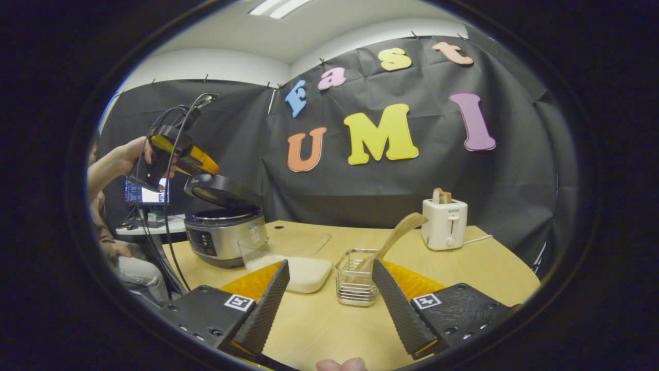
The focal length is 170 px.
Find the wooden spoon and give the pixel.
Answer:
[399,234]

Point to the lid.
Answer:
(222, 191)

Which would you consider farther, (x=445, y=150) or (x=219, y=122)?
(x=219, y=122)

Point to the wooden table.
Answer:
(479,268)

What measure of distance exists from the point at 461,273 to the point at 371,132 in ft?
2.48

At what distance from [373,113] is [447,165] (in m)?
0.46

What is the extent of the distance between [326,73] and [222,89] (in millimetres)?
824

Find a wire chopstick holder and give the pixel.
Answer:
(355, 281)

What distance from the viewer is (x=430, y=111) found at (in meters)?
0.55

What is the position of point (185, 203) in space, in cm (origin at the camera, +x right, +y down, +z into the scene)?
(-98.9, 1.9, 86.5)

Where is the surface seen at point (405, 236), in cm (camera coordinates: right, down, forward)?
(31.3, 16.1, 61.1)

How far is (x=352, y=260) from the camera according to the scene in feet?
1.05

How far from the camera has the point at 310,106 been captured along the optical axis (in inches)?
40.26

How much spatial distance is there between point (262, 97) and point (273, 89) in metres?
0.20

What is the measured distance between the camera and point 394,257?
0.46 meters

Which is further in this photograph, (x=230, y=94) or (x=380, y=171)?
(x=230, y=94)

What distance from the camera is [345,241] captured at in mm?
664

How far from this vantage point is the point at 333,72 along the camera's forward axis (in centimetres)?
88.1

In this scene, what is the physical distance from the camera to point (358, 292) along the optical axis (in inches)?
9.73

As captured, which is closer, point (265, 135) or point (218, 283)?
point (218, 283)

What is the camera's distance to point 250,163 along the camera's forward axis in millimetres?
1261

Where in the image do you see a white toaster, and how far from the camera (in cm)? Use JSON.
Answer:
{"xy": [445, 224], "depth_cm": 41.0}
